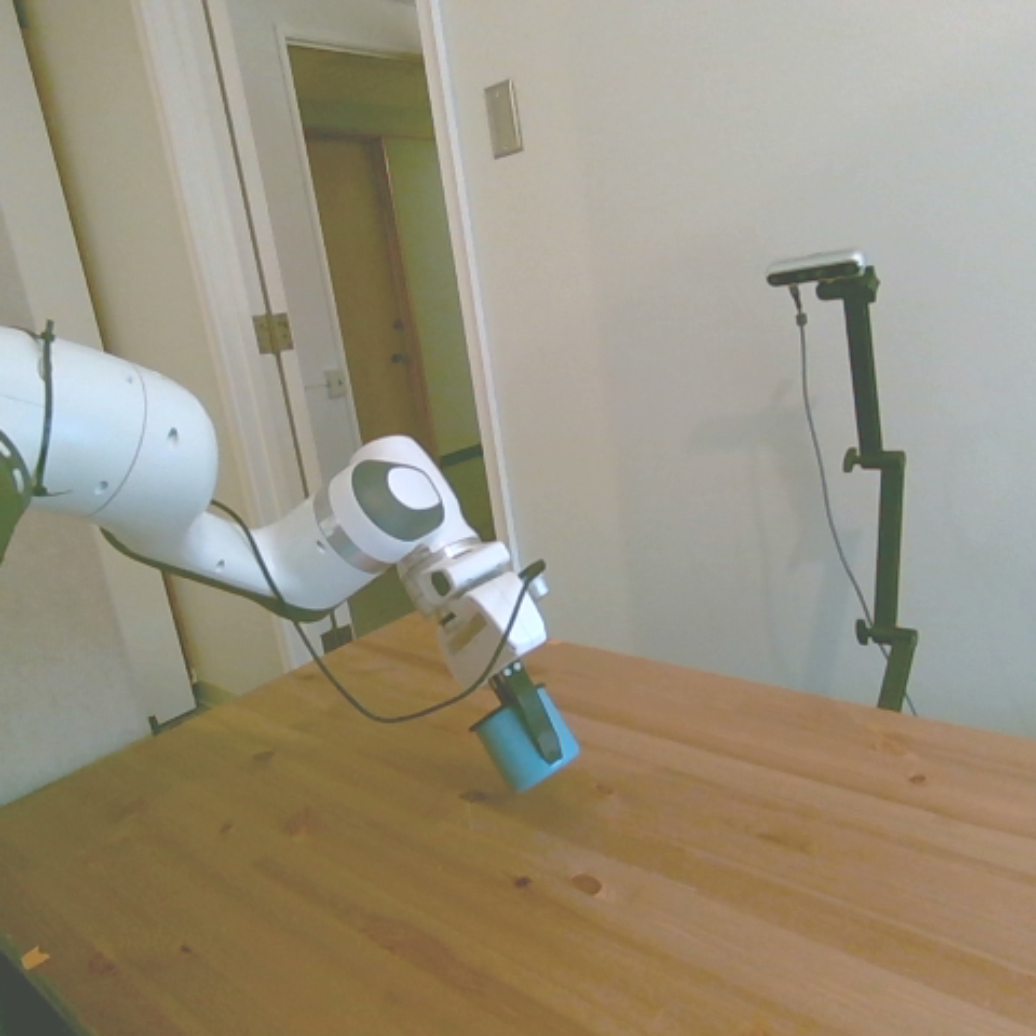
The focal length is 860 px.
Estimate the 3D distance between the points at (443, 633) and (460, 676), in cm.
5.1
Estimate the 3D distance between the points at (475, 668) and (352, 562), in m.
0.180
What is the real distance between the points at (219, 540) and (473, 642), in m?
0.253
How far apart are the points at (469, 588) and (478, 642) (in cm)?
7.5
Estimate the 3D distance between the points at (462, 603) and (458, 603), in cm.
0.9
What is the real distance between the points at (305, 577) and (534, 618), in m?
0.205
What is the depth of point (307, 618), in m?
0.787
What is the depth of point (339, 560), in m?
0.741
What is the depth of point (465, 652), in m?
0.855
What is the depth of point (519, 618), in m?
0.746
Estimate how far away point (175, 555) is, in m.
0.650
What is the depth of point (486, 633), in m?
0.784
